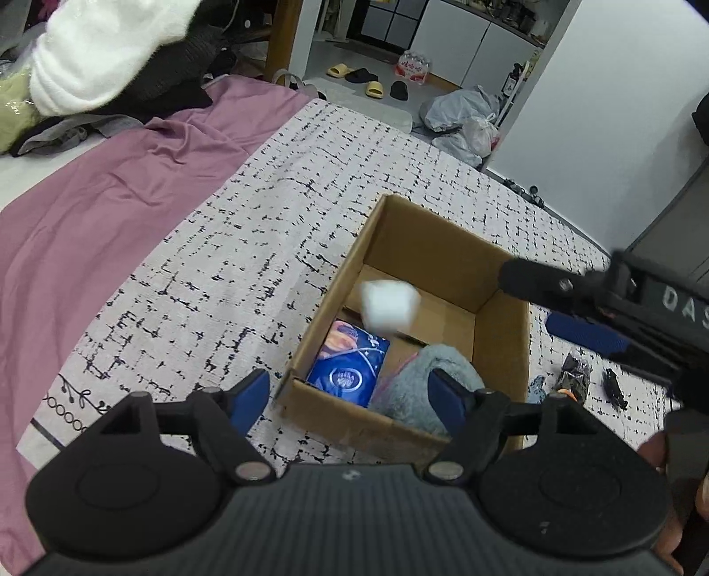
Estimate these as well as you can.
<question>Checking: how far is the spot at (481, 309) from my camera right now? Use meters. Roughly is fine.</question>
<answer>About 0.34 meters.</answer>
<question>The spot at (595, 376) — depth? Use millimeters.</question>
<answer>About 363 millimeters.</answer>
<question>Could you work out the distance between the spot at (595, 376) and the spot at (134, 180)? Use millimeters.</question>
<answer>About 693 millimeters.</answer>
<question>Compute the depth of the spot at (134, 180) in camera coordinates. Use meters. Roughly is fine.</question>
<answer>About 0.35 meters.</answer>
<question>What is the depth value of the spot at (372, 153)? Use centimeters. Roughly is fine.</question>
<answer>About 51 centimeters.</answer>
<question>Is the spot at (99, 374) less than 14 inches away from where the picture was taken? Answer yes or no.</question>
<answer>Yes.</answer>
